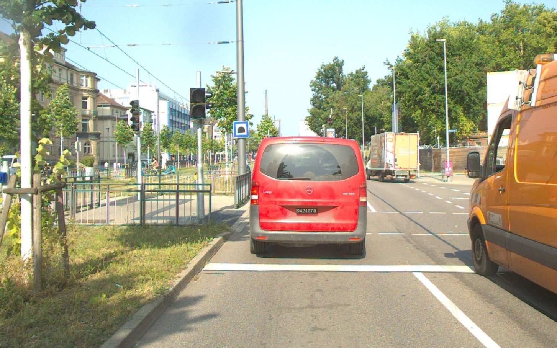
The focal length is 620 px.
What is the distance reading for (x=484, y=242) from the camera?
8.38m

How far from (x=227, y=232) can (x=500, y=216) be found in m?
6.32

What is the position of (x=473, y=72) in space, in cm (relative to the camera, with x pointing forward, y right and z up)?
(6926, 2228, 1108)

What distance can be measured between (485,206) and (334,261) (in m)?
2.44

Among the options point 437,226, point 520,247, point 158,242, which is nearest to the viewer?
point 520,247

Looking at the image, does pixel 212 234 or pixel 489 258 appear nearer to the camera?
pixel 489 258

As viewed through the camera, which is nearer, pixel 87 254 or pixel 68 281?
pixel 68 281

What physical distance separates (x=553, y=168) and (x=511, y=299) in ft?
5.29

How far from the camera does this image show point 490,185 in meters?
8.01

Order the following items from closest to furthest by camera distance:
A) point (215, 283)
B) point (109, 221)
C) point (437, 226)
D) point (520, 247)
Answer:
point (520, 247)
point (215, 283)
point (437, 226)
point (109, 221)

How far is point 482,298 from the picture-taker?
6918 millimetres

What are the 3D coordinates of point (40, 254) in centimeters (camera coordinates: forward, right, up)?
(654, -244, -78)

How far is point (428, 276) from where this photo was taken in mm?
8122

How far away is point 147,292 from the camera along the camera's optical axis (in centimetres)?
655

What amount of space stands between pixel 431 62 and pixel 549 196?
68.8 metres

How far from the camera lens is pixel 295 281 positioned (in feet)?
25.8

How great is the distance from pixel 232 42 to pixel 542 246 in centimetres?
1915

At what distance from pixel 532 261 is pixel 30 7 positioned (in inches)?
234

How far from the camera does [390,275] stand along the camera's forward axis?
8.32 metres

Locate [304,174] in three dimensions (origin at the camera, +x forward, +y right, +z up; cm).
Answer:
(911, 38, -1)

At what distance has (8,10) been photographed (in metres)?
6.57

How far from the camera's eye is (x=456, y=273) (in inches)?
335

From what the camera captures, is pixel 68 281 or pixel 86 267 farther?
pixel 86 267
